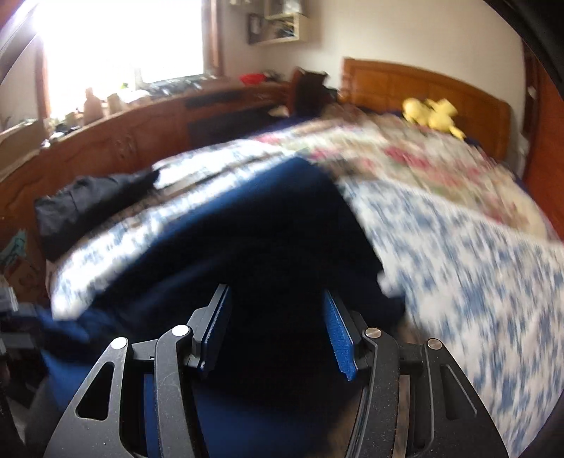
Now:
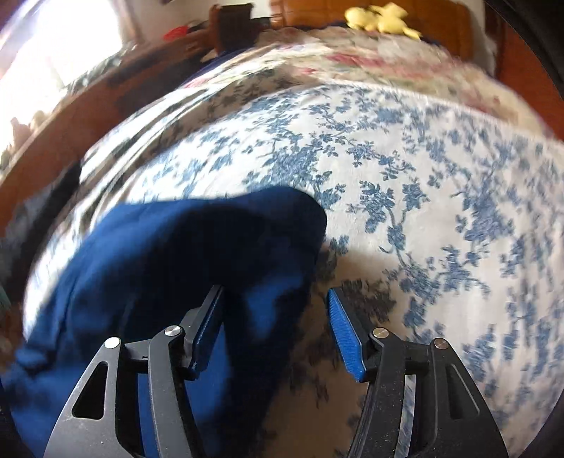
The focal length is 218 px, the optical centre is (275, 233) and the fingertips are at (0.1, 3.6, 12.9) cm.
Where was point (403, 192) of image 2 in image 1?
[423, 281]
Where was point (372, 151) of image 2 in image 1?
[407, 248]
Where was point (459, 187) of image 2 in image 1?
[461, 283]
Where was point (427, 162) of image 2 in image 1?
[443, 264]
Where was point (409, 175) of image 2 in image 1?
[429, 270]
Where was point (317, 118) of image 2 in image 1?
[373, 213]
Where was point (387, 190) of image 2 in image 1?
[413, 278]
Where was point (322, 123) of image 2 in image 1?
[376, 218]
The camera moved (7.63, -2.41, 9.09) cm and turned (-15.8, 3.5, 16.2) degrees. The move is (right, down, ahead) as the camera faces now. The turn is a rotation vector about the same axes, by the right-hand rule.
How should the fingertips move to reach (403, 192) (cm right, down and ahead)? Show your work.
In image 1: (423, 281)
Lens distortion: too large to triangulate
Depth ≈ 18.4 cm
Right of the camera ≈ 12.6 cm
Down from the camera ≈ -4.1 cm
Offset = (right, down, depth) - fingertips = (12.6, -4.1, 18.4) - (0.1, 3.6, 12.9) = (12.5, -7.7, 5.5) cm
Would the fingertips close on that exact spot? no
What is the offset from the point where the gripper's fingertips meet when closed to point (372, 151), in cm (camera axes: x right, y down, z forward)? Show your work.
In image 1: (407, 248)
Lens distortion: too large to triangulate
Depth ≈ 22.6 cm
Right of the camera ≈ 11.4 cm
Down from the camera ≈ -9.7 cm
Offset = (right, down, depth) - fingertips = (11.4, -9.7, 22.6) - (0.1, 3.6, 12.9) = (11.3, -13.3, 9.7) cm
Would the fingertips close on that exact spot? no
